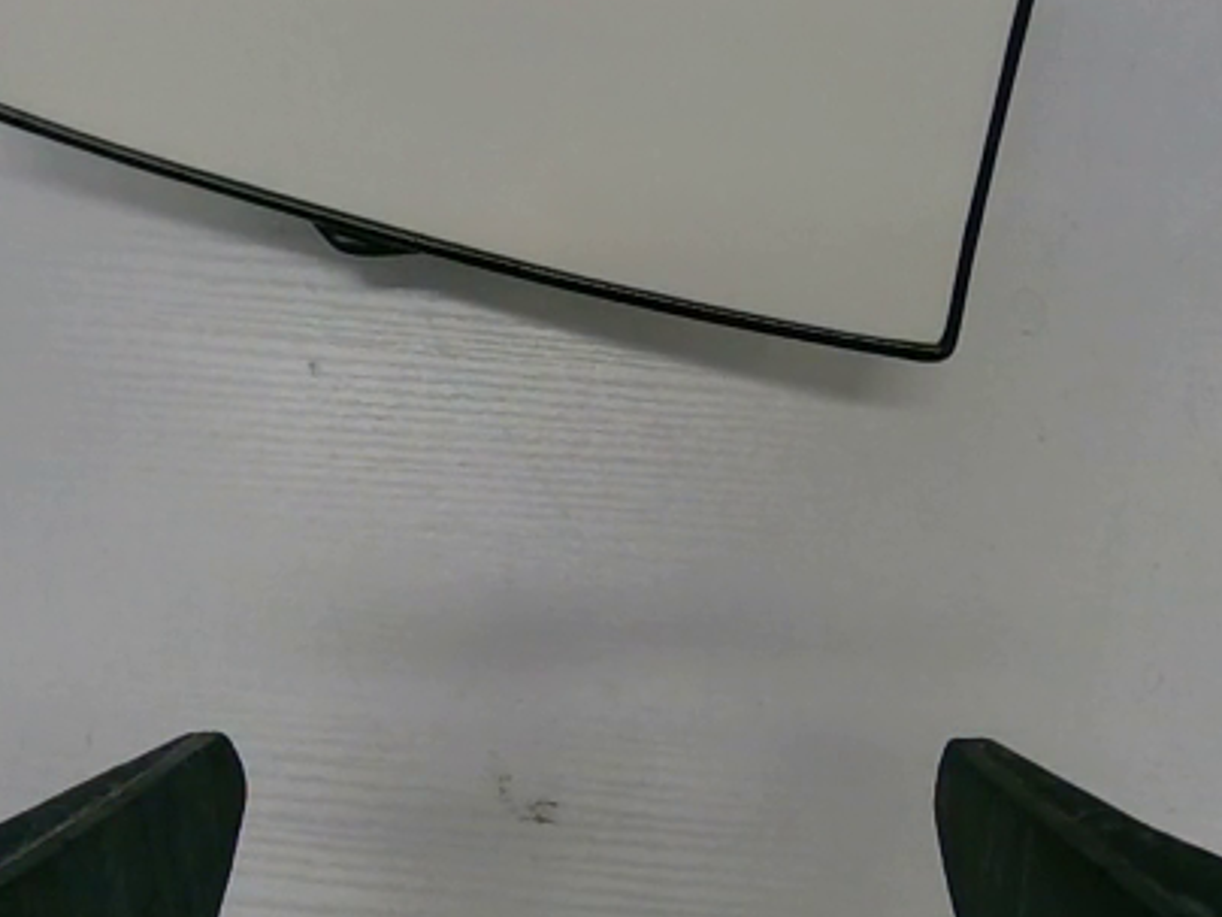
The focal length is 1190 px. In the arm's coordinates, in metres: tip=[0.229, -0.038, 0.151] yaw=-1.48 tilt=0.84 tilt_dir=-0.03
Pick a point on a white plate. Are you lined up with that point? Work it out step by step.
White plate: pixel (715, 98)
Spot straight below the gripper: (535, 665)
Offset right in the picture ~ 0.036 m
Offset up in the picture ~ 0.121 m
Picture right, in the arm's axes = (cos(yaw), sin(yaw)) = (cos(-1.48), sin(-1.48)) = (0.091, -0.996)
Picture up, in the arm's axes = (-sin(yaw), cos(yaw)) = (0.996, 0.091)
Move = offset right * picture right + offset up * picture up = 0.036 * (0.091, -0.996) + 0.121 * (0.996, 0.091) = (0.124, -0.025) m
Target = tip + move = (0.229, -0.038) + (0.124, -0.025) = (0.353, -0.063) m
Distance to move = sqrt(0.124**2 + (-0.025)**2) = 0.126 m
Lined up (within 0.02 m)? 0.126 >= 0.02, so no
